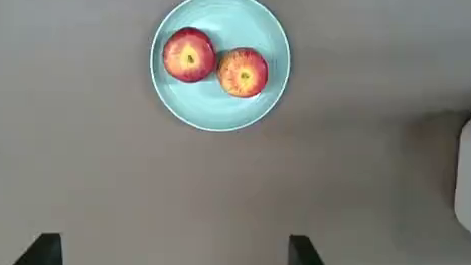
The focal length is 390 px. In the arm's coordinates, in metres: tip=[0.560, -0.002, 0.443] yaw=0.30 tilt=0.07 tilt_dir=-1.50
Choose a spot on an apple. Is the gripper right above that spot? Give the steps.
Apple: at (188, 52)
Spot straight below the gripper: (201, 92)
Offset right in the picture ~ -0.016 m
Offset up in the picture ~ 0.061 m
Picture right, in the arm's axes = (cos(yaw), sin(yaw)) = (cos(0.30), sin(0.30)) = (0.955, 0.296)
Picture up, in the arm's axes = (-sin(yaw), cos(yaw)) = (-0.296, 0.955)
Move = offset right * picture right + offset up * picture up = -0.016 * (0.955, 0.296) + 0.061 * (-0.296, 0.955) = (-0.033, 0.054) m
Goal = tip + move = (0.560, -0.002) + (-0.033, 0.054) = (0.527, 0.052) m
Distance to move = sqrt((-0.033)**2 + 0.054**2) = 0.063 m
Lined up (within 0.02 m)? 0.063 >= 0.02, so no
